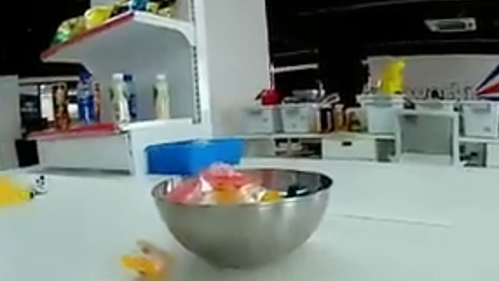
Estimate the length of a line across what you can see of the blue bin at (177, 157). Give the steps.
Physical size ≈ 31.2 cm
Edge pixels: (147, 160), (241, 154)
Size in the image = √((241 − 147)² + (160 − 154)²) = 94 px
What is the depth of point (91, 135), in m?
1.213
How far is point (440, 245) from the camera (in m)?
0.398
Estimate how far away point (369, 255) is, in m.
0.398
